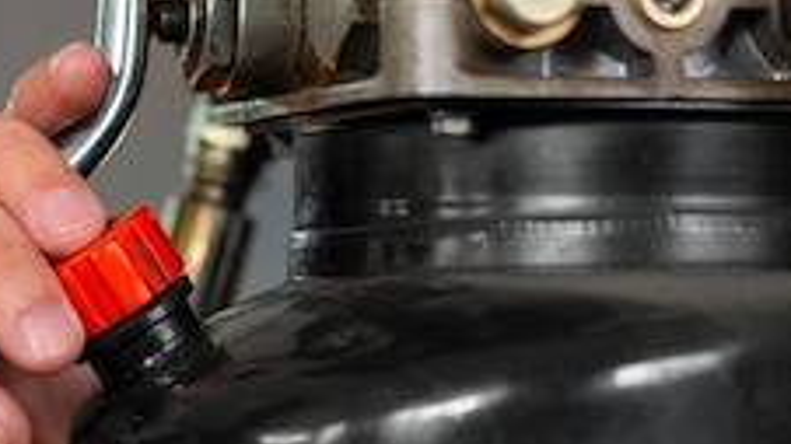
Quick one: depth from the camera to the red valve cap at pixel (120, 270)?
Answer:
0.926 meters
